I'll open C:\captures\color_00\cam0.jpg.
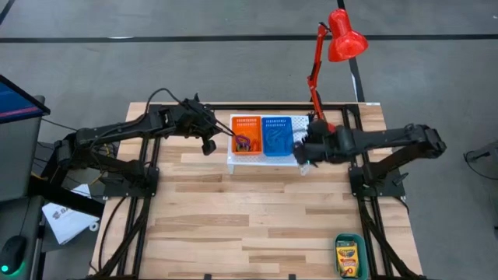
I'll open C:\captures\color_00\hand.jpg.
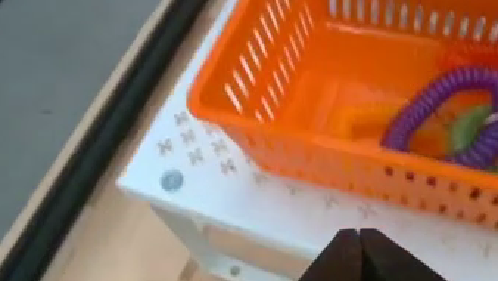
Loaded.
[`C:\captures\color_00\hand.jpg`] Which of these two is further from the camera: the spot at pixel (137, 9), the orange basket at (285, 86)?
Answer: Between the spot at pixel (137, 9) and the orange basket at (285, 86), the object deeper in the scene is the spot at pixel (137, 9).
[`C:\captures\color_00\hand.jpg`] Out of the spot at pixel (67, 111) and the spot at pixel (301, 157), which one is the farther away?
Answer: Between the spot at pixel (67, 111) and the spot at pixel (301, 157), the object deeper in the scene is the spot at pixel (67, 111).
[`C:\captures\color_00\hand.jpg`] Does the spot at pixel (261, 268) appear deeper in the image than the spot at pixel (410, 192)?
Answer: Yes.
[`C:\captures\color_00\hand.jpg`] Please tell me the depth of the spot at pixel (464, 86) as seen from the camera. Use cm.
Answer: Looking through the camera, the spot at pixel (464, 86) is about 20 cm away.
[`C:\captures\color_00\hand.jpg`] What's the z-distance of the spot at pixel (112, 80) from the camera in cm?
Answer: Along the camera's viewing axis, the spot at pixel (112, 80) is 43 cm out.
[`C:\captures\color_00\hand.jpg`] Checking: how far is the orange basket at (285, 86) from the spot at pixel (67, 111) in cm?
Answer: The straight-line distance between the orange basket at (285, 86) and the spot at pixel (67, 111) is 145 cm.
